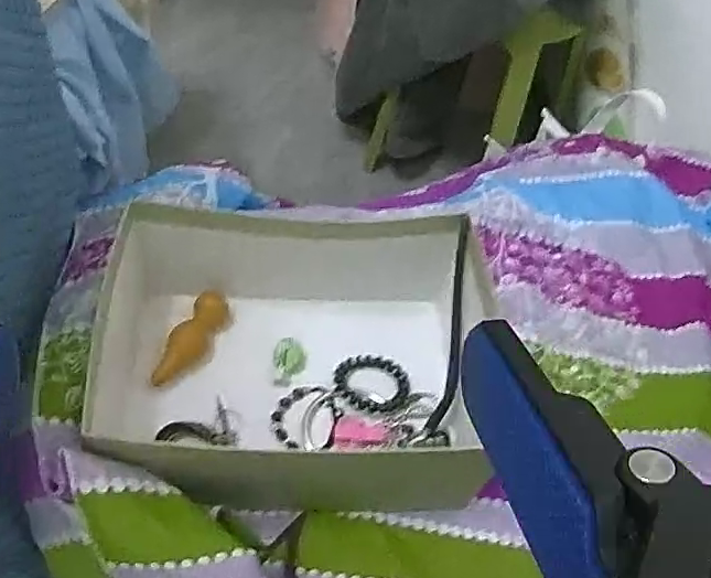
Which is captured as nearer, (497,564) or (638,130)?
(497,564)

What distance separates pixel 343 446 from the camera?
474 mm

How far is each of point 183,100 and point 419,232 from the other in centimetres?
100.7

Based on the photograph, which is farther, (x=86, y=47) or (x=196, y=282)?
(x=86, y=47)

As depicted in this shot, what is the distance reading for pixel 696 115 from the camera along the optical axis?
92.4cm

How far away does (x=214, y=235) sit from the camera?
0.471 m

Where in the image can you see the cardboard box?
[143,286]

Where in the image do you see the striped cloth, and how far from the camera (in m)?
(639, 286), 0.616 m

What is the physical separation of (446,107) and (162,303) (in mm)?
901

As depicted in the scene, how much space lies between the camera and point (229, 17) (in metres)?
1.556

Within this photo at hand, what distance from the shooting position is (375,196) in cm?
124.2

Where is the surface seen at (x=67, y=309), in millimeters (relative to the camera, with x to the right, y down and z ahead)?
(-183, 18, 413)

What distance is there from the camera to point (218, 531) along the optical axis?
344 millimetres

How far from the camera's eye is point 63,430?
1.158 feet

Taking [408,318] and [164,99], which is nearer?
[408,318]

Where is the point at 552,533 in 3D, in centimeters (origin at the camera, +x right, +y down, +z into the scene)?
(2.8, 3.4, 8.7)

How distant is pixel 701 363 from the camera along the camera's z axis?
0.554 metres

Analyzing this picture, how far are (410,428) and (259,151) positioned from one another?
891 mm

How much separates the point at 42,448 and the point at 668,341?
1.674 ft
